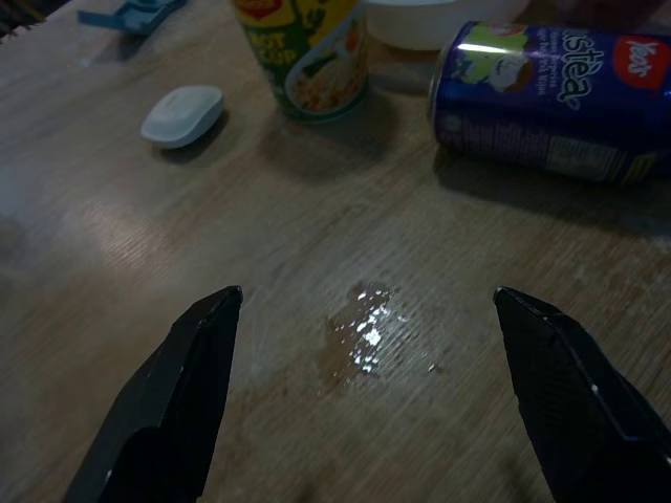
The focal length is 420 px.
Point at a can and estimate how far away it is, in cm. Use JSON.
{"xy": [560, 100], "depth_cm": 18.7}
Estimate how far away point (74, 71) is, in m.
0.421
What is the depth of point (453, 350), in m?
0.177
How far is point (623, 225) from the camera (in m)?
0.193
